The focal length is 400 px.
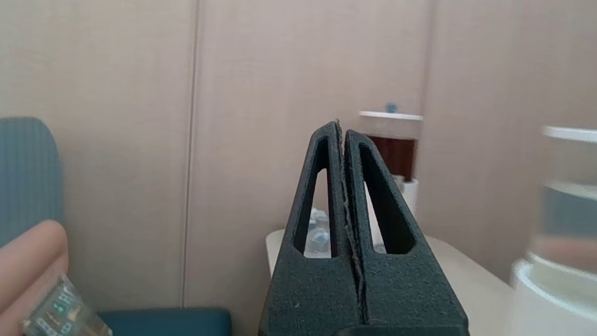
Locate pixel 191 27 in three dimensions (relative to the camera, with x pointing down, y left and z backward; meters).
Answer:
(-0.460, 0.346, -1.290)

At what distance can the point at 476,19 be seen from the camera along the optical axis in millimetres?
1437

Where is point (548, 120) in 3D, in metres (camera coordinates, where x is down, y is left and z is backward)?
(-0.194, -1.028, -1.615)

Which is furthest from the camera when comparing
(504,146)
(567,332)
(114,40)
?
(504,146)

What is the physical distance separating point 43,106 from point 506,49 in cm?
162.6

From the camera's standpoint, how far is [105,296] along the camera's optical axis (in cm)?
142.1

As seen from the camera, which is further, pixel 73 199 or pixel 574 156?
pixel 73 199

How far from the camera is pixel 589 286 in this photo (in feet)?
1.546

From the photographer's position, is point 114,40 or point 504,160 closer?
point 114,40

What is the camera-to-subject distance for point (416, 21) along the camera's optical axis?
1.408 m

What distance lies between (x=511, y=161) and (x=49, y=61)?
5.619 ft

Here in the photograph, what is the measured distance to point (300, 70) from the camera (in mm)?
1393

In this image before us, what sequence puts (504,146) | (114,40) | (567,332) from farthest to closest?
(504,146) > (114,40) > (567,332)

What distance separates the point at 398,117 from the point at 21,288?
1115 mm

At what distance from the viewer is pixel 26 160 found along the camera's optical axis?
1065 millimetres

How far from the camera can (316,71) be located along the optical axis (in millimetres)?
1402

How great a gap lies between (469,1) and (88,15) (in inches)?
50.85

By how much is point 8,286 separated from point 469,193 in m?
1.519

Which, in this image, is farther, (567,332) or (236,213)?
(236,213)

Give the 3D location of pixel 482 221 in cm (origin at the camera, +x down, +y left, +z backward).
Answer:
(22.2, -76.3, -164.5)

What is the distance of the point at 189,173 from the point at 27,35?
634mm

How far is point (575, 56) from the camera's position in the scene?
157.6cm

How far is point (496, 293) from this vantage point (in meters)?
1.013
